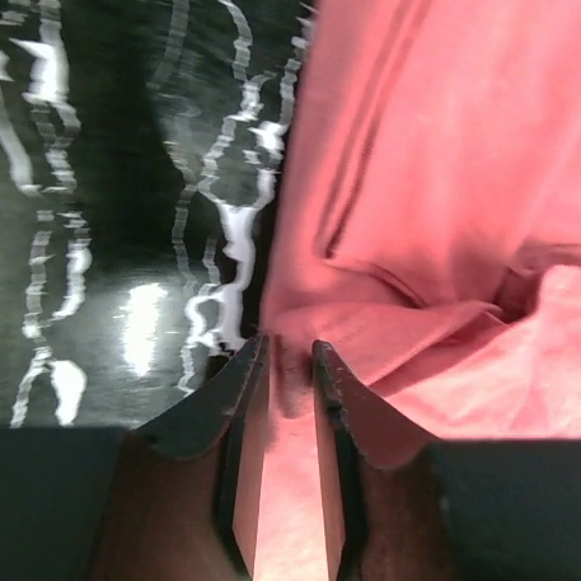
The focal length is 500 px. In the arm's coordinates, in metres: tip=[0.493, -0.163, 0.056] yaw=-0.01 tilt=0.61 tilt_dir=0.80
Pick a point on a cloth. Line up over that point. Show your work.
Cloth: pixel (496, 135)
Going straight down, the gripper lands at: (245, 296)
Gap right in the picture: about 0.094 m
Gap up in the picture: about 0.055 m
Picture right, in the arm's axes = (cos(yaw), sin(yaw)) = (cos(-0.01), sin(-0.01)) = (1.000, -0.010)
Picture up, in the arm's axes = (-sin(yaw), cos(yaw)) = (0.010, 1.000)
Move = gap right * picture right + gap up * picture up = 0.094 * (1.000, -0.010) + 0.055 * (0.010, 1.000) = (0.095, 0.054) m
New position = tip + move = (0.493, -0.163) + (0.095, 0.054) = (0.588, -0.109) m
Length of the move = sqrt(0.095^2 + 0.054^2) = 0.109 m
Lined up to begin with (within 0.02 m)? 0.109 >= 0.02, so no
